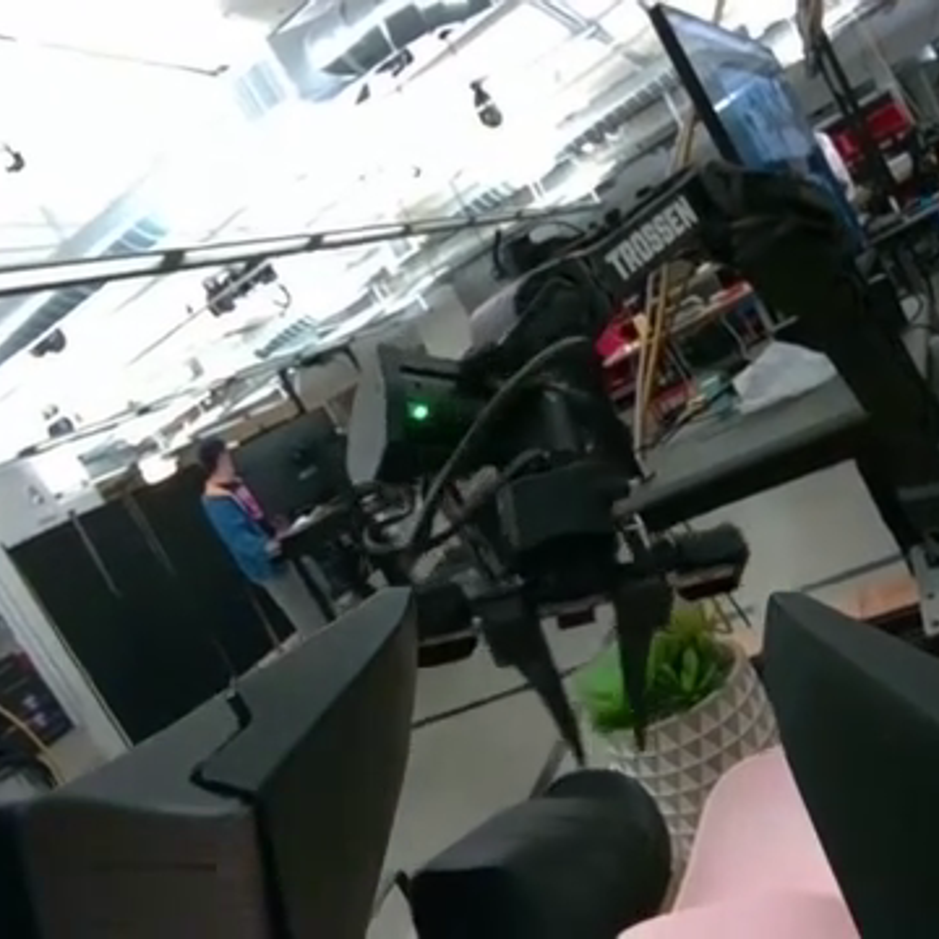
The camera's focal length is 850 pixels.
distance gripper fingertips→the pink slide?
27.8 cm
